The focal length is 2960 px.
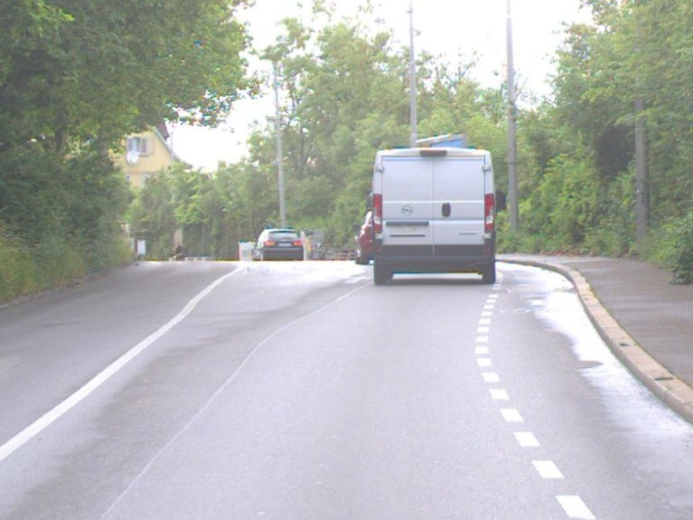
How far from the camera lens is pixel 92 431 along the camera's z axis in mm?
19124

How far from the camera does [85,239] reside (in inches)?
2332

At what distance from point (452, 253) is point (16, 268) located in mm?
7181

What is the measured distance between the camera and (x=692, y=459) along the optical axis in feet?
55.3

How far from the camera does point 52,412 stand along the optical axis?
21.2 m

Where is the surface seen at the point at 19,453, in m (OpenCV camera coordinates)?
(-1.98, 1.16, 17.95)

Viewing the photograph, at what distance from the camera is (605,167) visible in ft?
259

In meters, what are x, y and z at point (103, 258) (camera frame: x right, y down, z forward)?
(-4.99, -0.04, 60.87)

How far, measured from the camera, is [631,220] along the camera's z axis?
72982mm

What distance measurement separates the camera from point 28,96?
54.4 m

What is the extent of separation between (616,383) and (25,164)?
106 ft

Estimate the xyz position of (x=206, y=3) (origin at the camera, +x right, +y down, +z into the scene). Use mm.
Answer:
(-3403, -6198, 71831)

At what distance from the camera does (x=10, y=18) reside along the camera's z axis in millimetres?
46012

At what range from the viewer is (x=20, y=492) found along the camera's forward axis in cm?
1545
